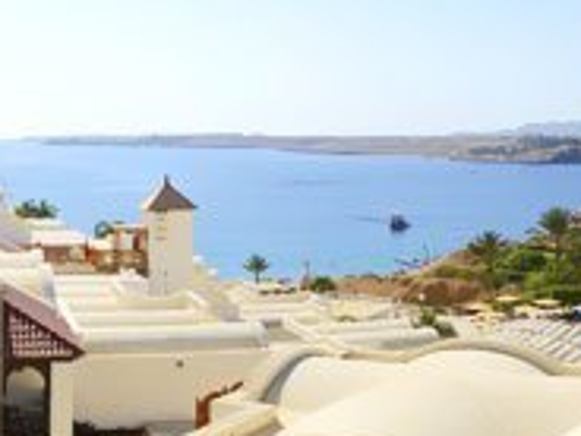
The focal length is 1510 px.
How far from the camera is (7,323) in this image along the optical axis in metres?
20.5

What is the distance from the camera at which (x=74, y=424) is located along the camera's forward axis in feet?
75.5

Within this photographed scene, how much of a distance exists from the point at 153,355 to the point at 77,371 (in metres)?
1.05

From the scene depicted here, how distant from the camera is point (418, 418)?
52.9 ft

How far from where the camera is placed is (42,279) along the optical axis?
26241 millimetres

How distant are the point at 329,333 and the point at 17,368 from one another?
1363cm

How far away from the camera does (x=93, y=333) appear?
24.7 metres

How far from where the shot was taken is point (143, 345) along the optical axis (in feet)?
78.8

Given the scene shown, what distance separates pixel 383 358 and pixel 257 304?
74.4 feet

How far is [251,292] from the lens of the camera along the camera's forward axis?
51.1 meters

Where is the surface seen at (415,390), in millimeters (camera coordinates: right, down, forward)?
(1389, 1897, 17010)

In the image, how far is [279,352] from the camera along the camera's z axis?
19934 mm

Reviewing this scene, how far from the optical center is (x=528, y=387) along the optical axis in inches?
681

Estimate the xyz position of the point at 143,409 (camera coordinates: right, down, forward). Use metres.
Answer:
(-1.97, 2.78, 23.61)

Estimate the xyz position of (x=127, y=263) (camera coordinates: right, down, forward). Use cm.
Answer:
(-404, 122, 4363)
